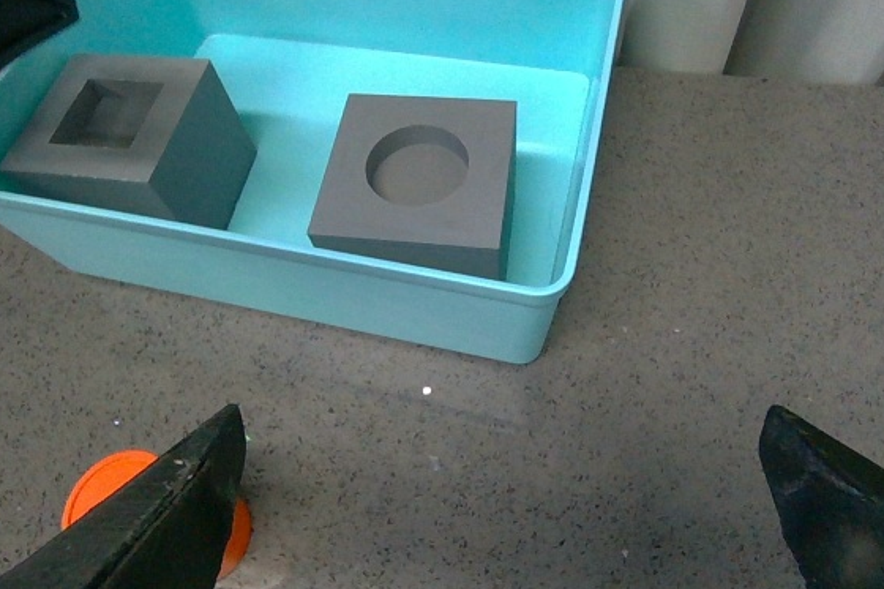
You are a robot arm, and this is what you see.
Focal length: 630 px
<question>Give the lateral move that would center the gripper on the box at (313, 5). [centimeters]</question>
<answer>Left 10 centimetres.</answer>
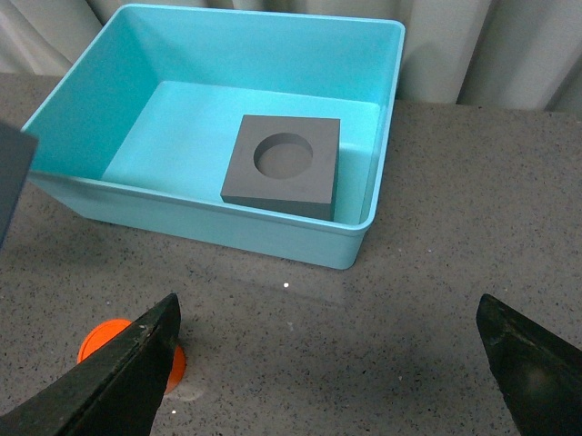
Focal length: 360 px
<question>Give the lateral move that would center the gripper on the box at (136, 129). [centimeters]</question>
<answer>Left 20 centimetres.</answer>
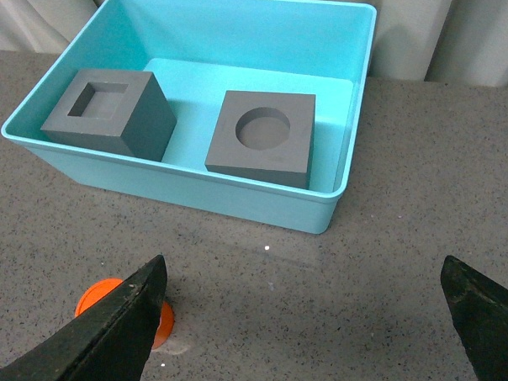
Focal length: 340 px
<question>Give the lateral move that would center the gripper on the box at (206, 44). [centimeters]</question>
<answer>Left 9 centimetres.</answer>
